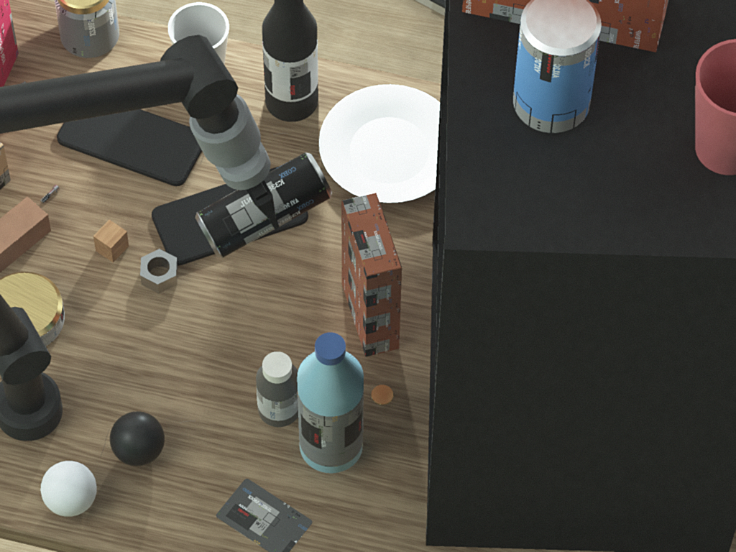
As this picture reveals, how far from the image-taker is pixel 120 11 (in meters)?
4.013

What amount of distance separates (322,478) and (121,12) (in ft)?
4.785

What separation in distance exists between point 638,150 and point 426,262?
652 mm

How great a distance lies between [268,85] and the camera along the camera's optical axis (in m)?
2.915

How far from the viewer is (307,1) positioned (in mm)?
4026

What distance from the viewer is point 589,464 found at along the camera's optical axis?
8.270ft

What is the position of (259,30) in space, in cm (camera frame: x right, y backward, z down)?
(-16.5, -399.7, -37.2)

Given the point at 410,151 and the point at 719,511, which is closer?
the point at 719,511

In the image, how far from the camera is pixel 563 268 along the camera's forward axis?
2.207m

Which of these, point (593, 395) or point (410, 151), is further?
point (410, 151)

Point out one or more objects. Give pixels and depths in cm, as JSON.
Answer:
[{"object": "ball", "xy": [136, 438], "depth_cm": 269.1}, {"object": "nut", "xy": [156, 261], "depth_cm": 284.8}]

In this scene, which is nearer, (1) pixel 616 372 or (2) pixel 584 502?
(1) pixel 616 372

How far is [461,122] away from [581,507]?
51.8 cm

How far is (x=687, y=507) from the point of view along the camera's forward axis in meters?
2.594

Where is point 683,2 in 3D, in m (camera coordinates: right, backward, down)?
(0.278, -2.318, -0.241)

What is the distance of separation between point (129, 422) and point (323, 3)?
1.452 metres

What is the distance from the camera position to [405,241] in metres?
2.876

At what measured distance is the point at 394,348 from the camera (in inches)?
110.40
